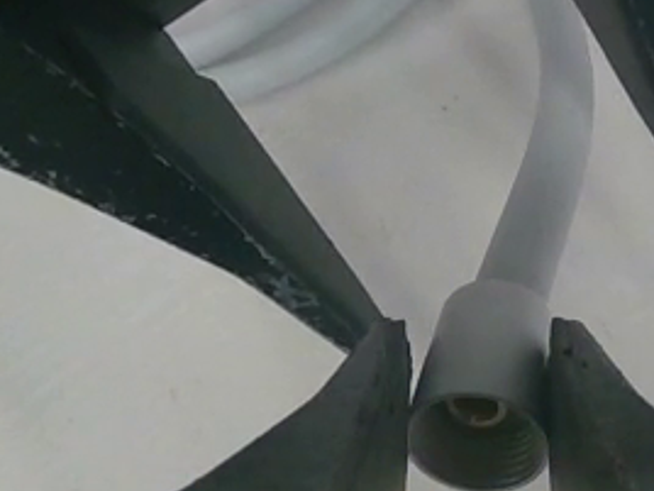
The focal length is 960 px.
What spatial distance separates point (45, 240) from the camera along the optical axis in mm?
360

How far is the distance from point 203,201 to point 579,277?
0.684 ft

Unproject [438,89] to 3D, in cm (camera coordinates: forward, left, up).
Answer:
(34.7, -4.1, 5.7)

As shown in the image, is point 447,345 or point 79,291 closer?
point 447,345

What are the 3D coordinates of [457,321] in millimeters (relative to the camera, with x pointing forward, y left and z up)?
(154, -21, -12)

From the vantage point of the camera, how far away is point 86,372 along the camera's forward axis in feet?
1.141

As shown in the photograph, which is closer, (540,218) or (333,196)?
(540,218)

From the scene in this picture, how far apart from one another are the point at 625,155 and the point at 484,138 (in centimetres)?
5.2

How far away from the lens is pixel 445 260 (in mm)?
335

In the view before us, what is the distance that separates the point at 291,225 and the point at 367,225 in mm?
178

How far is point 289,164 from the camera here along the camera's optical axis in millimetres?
352

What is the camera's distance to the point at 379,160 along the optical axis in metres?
0.345

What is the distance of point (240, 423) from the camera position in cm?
33.5

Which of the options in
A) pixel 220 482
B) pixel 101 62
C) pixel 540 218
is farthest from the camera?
pixel 540 218

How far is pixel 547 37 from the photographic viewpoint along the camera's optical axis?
0.331 metres

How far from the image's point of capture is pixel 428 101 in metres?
0.346

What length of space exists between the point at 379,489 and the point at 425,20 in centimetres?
27.6

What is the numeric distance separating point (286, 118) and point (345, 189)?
3.5 cm

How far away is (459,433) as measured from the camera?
15.3cm

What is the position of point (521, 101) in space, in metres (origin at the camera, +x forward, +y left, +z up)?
(0.341, -0.071, 0.053)

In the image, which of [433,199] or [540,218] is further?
[433,199]

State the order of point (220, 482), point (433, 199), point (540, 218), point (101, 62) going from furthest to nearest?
point (433, 199) → point (540, 218) → point (101, 62) → point (220, 482)
